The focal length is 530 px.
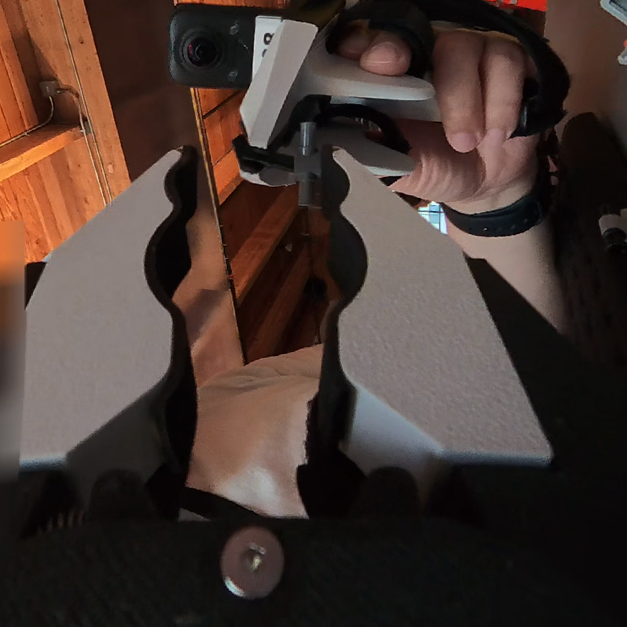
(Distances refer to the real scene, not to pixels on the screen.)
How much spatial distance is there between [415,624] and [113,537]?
0.094 ft

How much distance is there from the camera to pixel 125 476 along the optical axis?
0.065m

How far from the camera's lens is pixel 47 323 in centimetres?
8.0

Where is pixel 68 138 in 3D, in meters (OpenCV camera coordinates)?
(-1.572, -1.121, 3.081)

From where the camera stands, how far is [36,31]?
2.916 meters

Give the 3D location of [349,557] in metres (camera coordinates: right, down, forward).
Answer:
(0.003, 0.022, 0.058)

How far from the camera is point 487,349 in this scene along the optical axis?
0.082 metres

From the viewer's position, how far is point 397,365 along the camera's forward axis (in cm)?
7.9

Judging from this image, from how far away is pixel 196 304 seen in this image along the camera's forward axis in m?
4.228

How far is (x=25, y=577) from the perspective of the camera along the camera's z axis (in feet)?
0.176

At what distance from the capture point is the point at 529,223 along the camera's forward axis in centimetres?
29.3

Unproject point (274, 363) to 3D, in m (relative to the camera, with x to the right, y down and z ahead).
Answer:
(-0.037, 0.035, 0.481)

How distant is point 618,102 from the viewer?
0.288 meters
